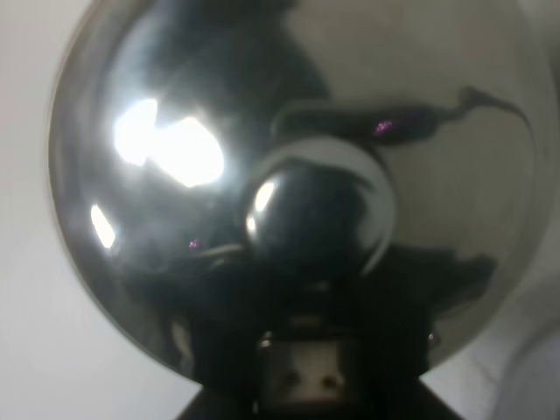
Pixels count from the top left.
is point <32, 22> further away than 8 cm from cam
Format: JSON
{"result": true}
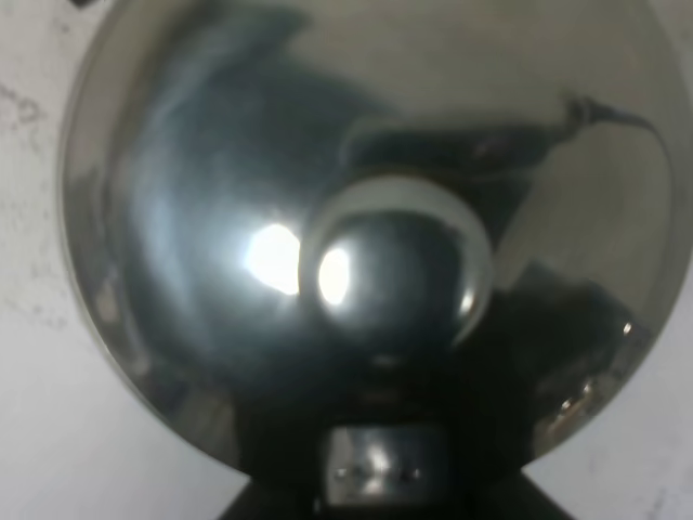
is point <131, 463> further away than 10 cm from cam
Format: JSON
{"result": true}
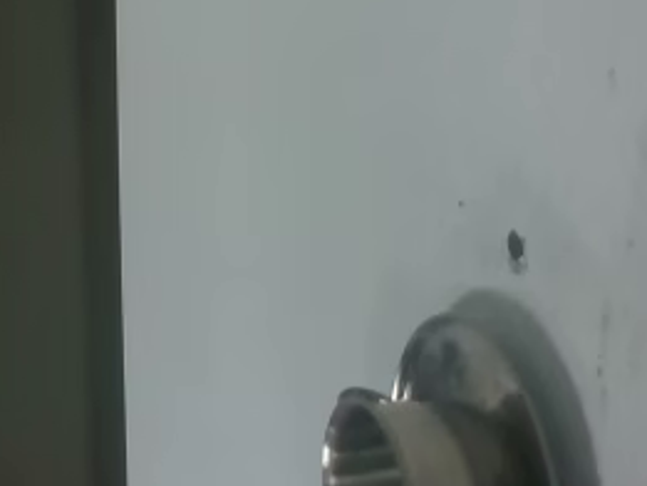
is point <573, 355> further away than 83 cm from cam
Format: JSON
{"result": false}
